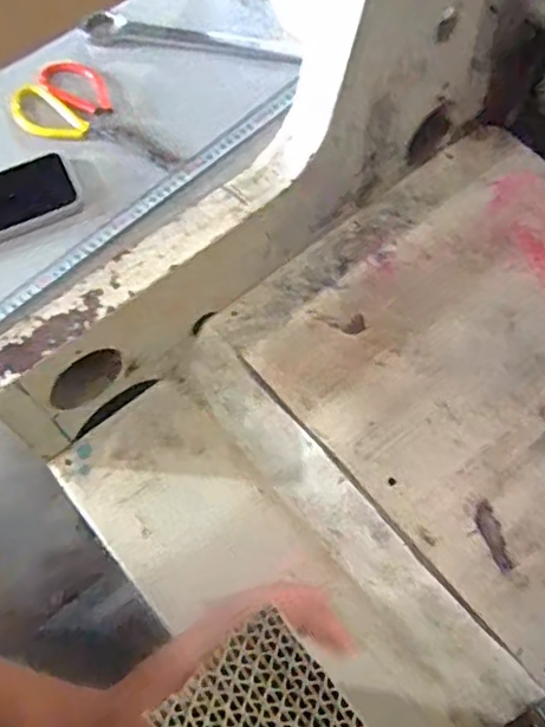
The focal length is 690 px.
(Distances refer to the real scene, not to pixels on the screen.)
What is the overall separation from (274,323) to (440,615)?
1.195ft

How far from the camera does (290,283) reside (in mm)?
825

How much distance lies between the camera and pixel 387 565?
698 millimetres

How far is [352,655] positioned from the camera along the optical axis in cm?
71.0

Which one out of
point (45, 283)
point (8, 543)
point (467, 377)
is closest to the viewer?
point (45, 283)

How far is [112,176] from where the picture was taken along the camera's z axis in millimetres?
748

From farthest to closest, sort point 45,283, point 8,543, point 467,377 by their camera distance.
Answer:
point 8,543 > point 467,377 > point 45,283

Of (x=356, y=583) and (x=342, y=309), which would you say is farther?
(x=342, y=309)

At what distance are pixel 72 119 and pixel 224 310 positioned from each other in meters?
0.265

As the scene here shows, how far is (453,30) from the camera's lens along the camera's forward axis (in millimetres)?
728

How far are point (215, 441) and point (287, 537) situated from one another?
140mm

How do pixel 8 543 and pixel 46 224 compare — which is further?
pixel 8 543

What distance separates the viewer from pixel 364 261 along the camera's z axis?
831 mm

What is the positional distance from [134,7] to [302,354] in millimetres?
481

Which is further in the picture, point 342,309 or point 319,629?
point 342,309

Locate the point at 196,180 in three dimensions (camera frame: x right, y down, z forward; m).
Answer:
(-0.079, -0.190, 0.745)

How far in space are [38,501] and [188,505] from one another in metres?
0.864

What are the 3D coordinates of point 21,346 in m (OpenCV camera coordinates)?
(-0.237, -0.014, 0.666)

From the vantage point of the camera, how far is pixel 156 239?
0.716 meters

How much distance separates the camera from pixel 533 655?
24.82 inches

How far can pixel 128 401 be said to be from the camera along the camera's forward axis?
2.714 feet

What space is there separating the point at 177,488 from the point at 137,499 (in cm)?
4.6

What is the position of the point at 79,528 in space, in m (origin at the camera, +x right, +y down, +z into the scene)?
(-0.412, 0.357, 1.470)
